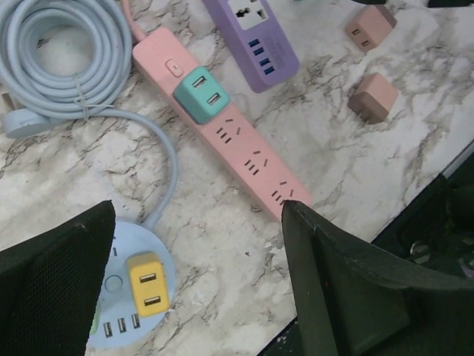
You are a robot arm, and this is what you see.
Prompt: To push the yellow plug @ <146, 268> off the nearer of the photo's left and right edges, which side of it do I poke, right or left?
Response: right

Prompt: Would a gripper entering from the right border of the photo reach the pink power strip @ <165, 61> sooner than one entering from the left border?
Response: no

